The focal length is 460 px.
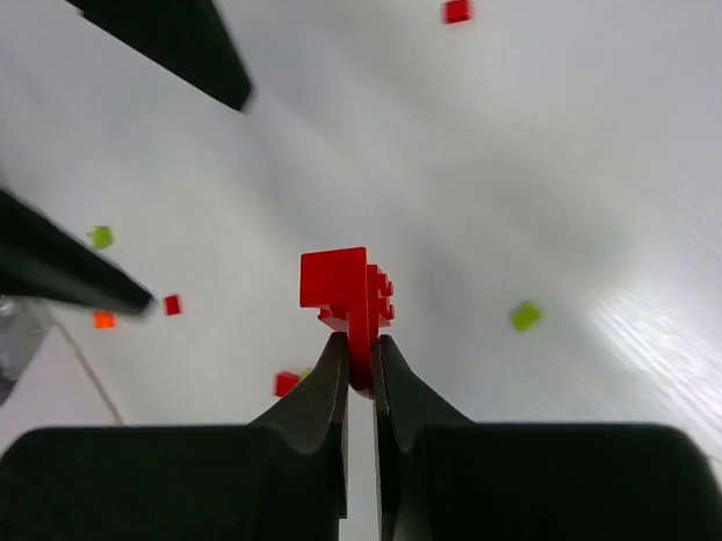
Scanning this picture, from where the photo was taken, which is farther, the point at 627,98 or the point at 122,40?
the point at 627,98

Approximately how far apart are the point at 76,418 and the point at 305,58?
0.381 metres

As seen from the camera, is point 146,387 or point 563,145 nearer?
point 563,145

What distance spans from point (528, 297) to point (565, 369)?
0.148ft

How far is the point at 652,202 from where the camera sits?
236 mm

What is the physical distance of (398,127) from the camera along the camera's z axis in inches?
11.70

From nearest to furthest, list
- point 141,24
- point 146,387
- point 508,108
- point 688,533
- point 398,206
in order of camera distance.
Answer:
point 688,533 → point 141,24 → point 508,108 → point 398,206 → point 146,387

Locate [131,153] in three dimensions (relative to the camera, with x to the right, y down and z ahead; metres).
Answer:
(-0.200, -0.102, 0.402)

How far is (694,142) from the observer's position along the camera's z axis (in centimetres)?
22.8

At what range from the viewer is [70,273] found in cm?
11.2

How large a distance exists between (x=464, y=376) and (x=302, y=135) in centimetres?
19.9

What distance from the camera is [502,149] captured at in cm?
26.9

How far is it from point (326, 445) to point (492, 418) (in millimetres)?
221

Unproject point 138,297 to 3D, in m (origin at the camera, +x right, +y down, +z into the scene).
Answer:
(-0.063, 0.008, 0.130)

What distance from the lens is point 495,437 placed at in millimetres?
34

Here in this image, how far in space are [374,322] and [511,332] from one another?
16.3 centimetres

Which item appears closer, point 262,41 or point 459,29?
point 459,29

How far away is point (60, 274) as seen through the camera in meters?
0.111

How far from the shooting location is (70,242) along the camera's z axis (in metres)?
0.111

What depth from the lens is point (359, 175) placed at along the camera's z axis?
30.9cm

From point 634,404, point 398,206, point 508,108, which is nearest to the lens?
point 634,404

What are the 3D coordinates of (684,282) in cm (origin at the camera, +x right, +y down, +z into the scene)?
(16.7, 0.6, 23.0)

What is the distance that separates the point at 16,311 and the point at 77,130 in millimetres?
187
